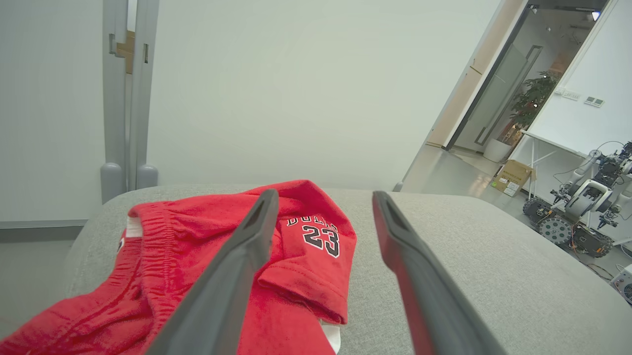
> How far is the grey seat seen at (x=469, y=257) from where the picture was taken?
0.433 meters
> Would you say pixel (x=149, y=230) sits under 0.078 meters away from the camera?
no
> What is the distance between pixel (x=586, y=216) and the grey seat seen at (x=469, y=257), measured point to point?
2.120 meters
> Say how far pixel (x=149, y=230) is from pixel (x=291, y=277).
0.103 meters
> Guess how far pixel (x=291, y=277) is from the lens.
0.167 meters
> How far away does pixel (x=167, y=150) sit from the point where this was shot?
0.579 meters
